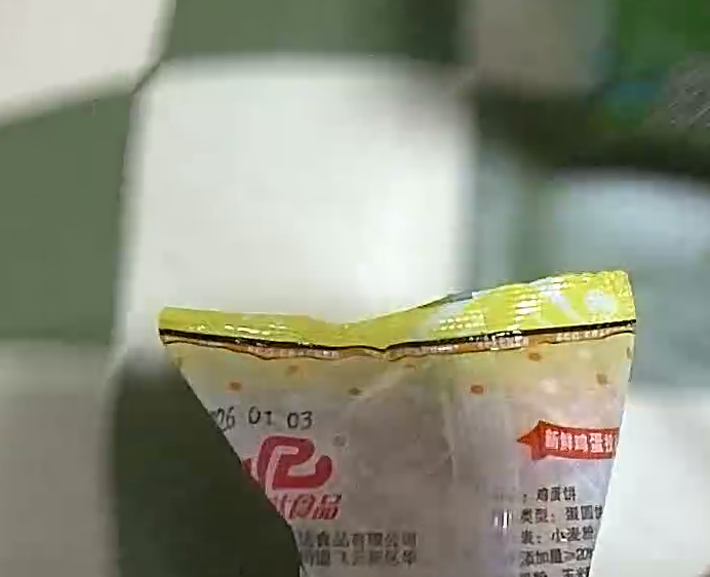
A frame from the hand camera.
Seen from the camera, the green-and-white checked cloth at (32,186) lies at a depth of 154 millimeters.
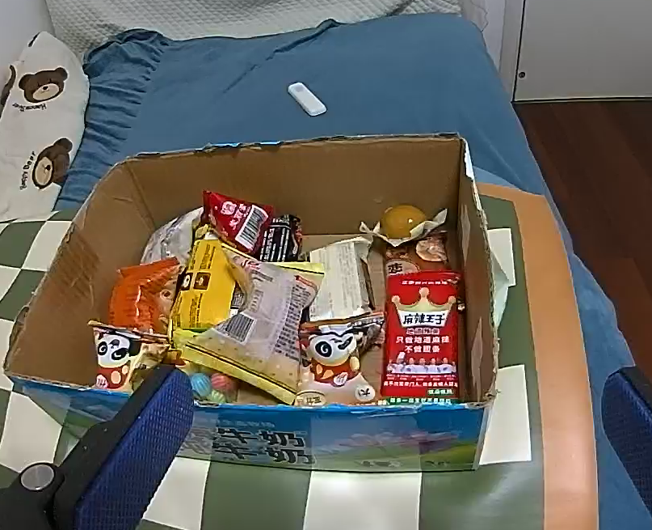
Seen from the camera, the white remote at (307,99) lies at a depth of 1216 millimeters.
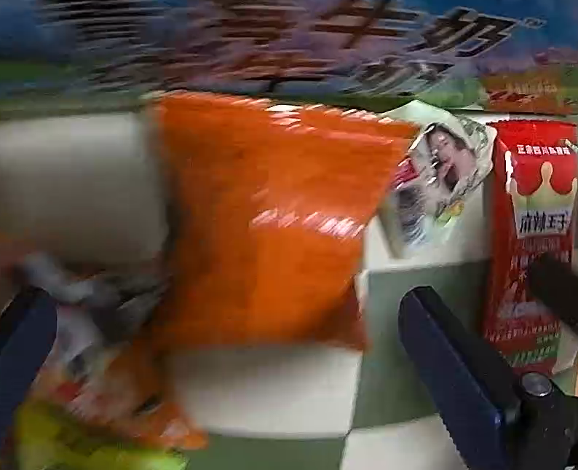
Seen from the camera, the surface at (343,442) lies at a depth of 194 millimeters.
